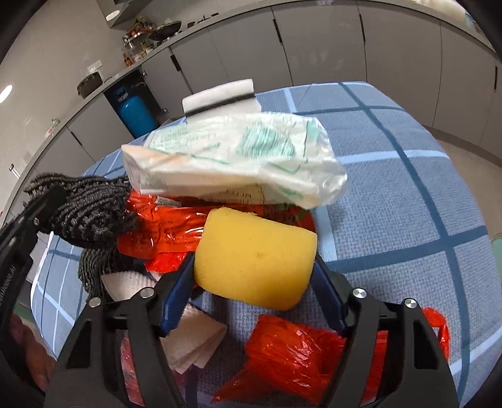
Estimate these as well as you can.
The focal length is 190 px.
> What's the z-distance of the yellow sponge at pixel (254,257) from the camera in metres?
0.104
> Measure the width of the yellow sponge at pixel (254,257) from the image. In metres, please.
0.067
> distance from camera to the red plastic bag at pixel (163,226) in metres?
0.140
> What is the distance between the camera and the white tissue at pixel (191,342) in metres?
0.096
